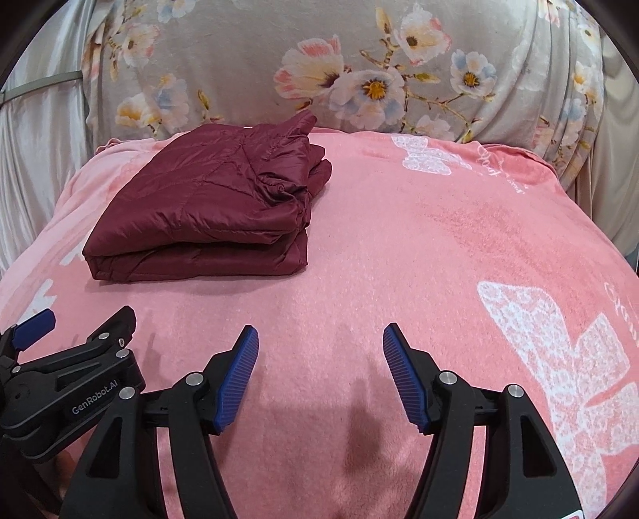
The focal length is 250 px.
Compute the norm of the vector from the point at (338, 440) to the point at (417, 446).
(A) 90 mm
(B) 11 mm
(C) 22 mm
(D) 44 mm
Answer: D
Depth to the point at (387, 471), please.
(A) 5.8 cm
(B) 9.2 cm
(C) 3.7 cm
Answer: B
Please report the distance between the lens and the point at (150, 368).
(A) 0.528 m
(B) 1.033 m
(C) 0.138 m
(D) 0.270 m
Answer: C
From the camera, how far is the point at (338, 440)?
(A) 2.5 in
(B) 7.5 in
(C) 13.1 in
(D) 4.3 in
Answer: D
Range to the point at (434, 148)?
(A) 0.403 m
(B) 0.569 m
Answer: B
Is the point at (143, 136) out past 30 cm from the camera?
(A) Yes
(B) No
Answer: A
